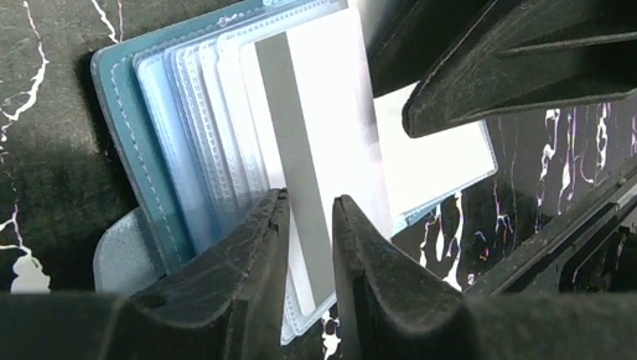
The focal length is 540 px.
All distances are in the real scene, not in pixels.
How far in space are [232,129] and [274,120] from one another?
14 mm

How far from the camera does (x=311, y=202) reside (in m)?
0.165

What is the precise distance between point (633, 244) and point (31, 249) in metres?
0.465

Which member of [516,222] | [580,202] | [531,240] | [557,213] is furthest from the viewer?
[580,202]

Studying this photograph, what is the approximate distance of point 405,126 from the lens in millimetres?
174

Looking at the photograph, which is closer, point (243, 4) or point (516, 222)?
point (243, 4)

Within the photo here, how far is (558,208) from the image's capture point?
0.371m

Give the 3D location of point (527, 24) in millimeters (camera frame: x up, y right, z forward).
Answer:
(48, 64, 162)

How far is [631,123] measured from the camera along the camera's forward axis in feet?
1.573

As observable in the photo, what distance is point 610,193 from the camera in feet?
1.513

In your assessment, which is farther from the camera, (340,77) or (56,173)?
(340,77)

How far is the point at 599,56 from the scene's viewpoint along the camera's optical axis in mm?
180

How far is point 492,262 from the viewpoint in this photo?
12.07 inches

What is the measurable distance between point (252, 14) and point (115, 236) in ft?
0.234

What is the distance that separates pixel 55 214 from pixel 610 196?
45.9 centimetres

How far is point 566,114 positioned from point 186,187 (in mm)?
303

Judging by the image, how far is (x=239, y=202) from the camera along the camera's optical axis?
0.478 ft

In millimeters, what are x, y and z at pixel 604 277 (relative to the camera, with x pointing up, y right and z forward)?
(-79, 232, 440)

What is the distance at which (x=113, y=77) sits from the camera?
0.405 ft

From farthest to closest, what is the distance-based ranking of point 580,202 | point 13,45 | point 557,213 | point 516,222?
point 580,202 > point 557,213 > point 516,222 > point 13,45

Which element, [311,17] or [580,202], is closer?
[311,17]

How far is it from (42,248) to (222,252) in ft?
0.176

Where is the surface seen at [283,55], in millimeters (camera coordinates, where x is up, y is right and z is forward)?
(35, -10, 146)
